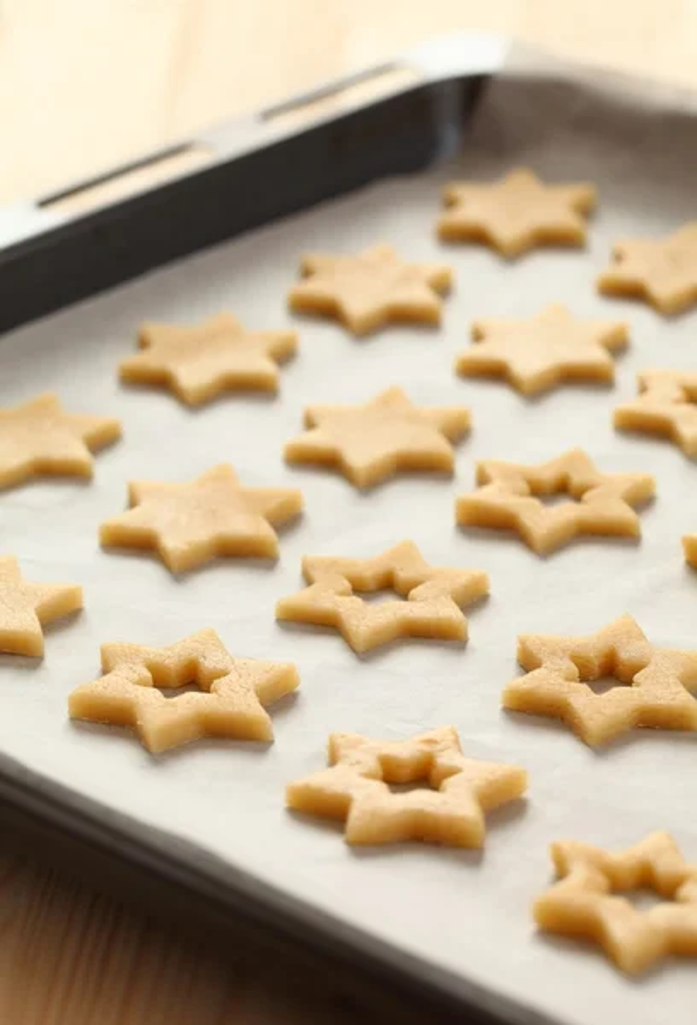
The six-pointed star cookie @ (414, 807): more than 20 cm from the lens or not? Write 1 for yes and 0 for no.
1
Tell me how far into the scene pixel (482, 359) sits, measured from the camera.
72.5 cm
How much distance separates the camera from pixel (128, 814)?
53.5 cm
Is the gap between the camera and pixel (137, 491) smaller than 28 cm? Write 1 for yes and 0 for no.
0
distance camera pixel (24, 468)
67.1 cm
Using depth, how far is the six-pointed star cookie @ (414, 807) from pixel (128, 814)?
6.2 cm
